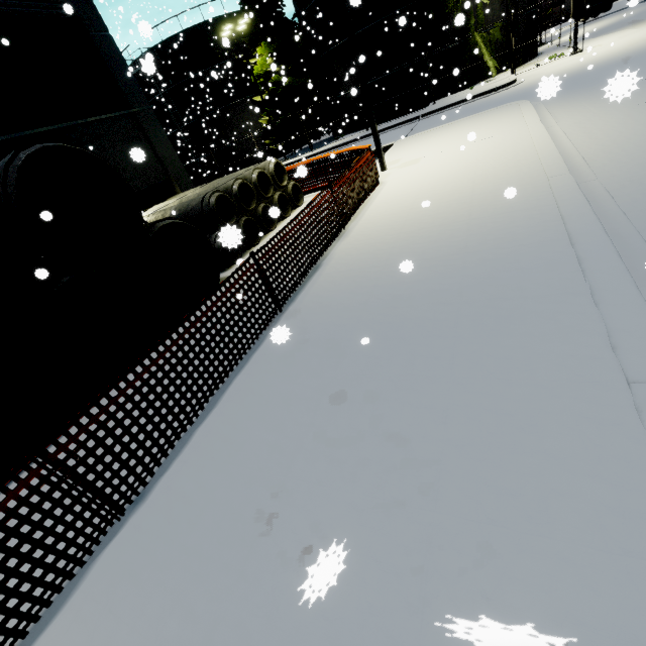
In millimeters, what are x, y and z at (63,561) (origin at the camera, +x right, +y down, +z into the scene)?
(-2364, 2171, 2938)

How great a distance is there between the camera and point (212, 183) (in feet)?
39.8

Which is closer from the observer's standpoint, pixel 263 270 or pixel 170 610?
pixel 170 610

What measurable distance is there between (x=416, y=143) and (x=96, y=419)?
14.5 meters

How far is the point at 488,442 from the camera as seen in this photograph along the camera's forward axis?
2461 millimetres

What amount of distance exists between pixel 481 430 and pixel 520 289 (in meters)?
2.00

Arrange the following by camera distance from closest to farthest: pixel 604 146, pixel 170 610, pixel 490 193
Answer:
pixel 170 610 < pixel 490 193 < pixel 604 146

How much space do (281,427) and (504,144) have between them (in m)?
9.57

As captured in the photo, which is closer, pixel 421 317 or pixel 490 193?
pixel 421 317

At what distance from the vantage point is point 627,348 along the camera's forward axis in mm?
2637

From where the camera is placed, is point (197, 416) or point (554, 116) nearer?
point (197, 416)

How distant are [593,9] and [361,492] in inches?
2298

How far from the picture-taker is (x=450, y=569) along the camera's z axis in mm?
1930

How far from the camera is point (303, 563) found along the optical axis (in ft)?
7.34

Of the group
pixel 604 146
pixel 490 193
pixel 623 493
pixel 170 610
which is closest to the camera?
pixel 623 493

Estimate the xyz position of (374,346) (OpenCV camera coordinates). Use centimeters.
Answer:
(62, 28, 383)

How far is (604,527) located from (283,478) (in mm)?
2198

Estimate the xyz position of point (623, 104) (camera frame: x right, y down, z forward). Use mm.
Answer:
(8164, -5941, 8781)

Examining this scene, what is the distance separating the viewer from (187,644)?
2100 millimetres

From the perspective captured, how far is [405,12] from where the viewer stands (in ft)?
71.3

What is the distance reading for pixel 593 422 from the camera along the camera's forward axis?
232 centimetres

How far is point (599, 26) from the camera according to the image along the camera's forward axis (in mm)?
28766

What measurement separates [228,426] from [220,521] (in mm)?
1054
